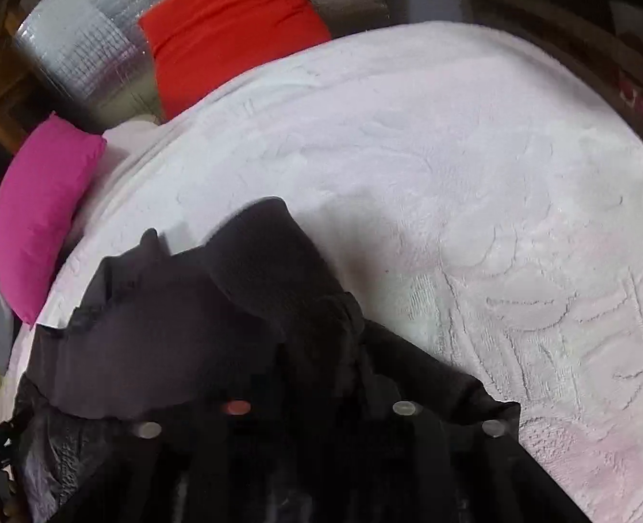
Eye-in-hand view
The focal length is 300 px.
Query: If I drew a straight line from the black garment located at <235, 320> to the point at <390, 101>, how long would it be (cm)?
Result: My estimate is 22.8 cm.
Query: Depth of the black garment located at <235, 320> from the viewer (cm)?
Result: Roughly 14.9 cm from the viewpoint.
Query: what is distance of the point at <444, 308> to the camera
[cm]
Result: About 14.5 cm from the camera.
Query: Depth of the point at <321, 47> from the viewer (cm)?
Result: Maybe 37.4 cm.
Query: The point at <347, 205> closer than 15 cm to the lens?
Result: no
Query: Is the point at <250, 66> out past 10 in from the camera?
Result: yes
